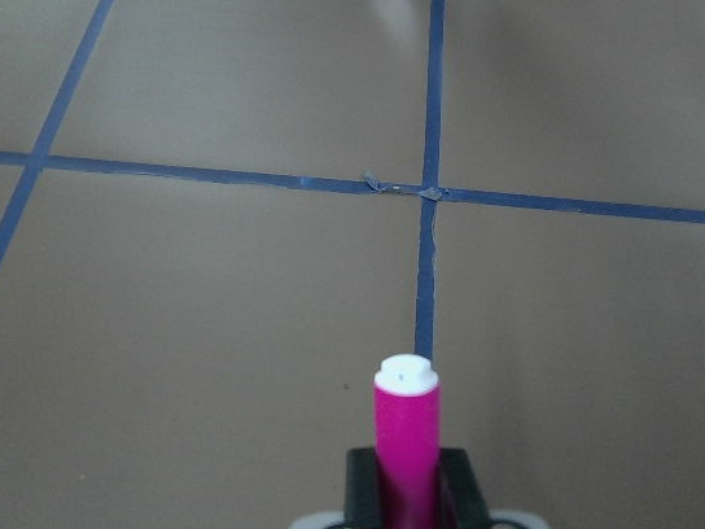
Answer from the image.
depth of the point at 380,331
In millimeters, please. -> Its depth is about 331 millimeters.
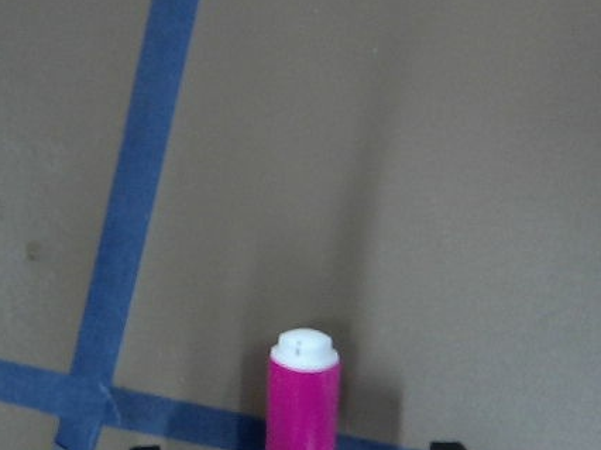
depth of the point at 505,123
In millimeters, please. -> Its depth is about 153 millimeters.
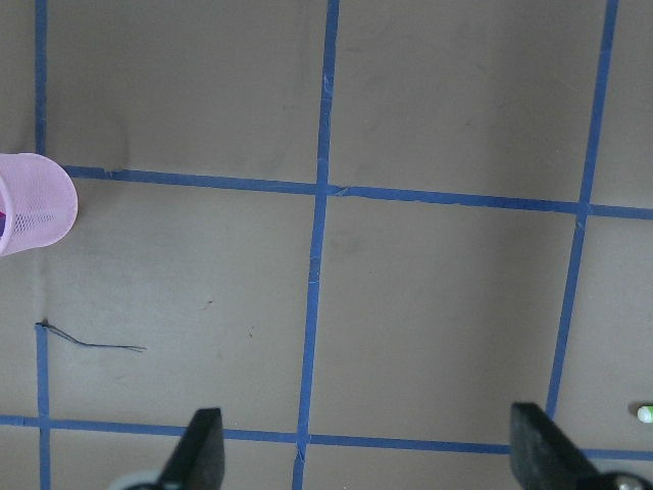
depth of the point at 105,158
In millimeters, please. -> Its depth is about 413 millimeters.
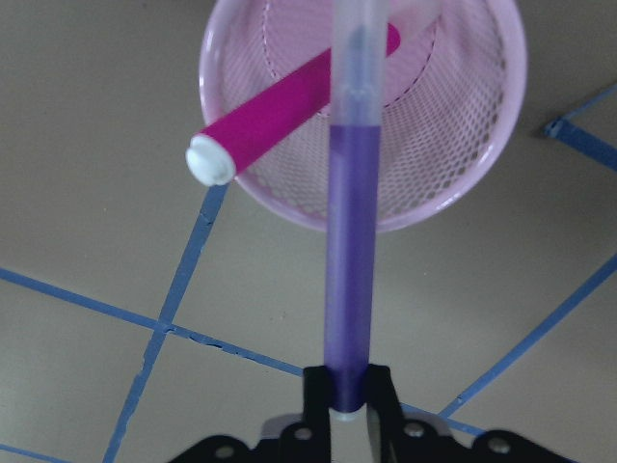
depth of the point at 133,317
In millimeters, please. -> Its depth is about 316 millimeters.
